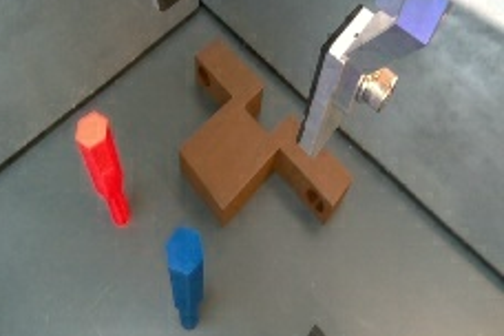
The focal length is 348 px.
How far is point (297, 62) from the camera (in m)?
0.376
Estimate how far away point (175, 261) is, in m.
0.192
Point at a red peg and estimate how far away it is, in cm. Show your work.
Position in the image: (105, 167)
Endpoints: (89, 175), (120, 165)
Apparent span = √((120 − 89)² + (175 − 165)²) = 33 px
True span ≈ 2.3 cm
Distance = focal length × true span ÷ apparent span = 348 × 2.3 ÷ 33 = 24.3 cm
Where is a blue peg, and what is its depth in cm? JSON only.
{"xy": [186, 277], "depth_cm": 19.0}
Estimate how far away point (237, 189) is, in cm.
29.4
